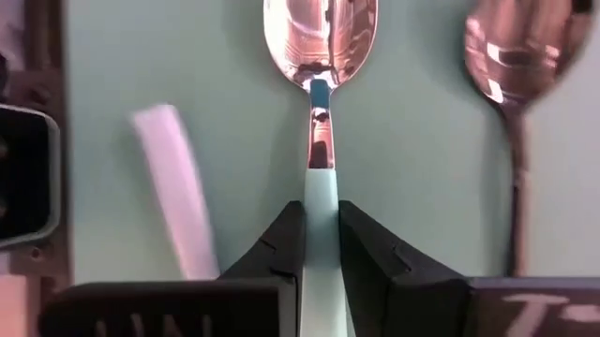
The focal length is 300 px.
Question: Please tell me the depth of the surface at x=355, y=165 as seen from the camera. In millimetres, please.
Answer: 108 millimetres

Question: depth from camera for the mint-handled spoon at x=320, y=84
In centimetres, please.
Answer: 10.3 centimetres

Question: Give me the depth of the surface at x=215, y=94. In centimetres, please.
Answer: 11.0 centimetres

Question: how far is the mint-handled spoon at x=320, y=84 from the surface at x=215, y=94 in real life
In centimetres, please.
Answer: 3.8 centimetres

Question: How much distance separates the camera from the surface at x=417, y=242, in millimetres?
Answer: 108 millimetres

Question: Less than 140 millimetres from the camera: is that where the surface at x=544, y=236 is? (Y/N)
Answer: Y

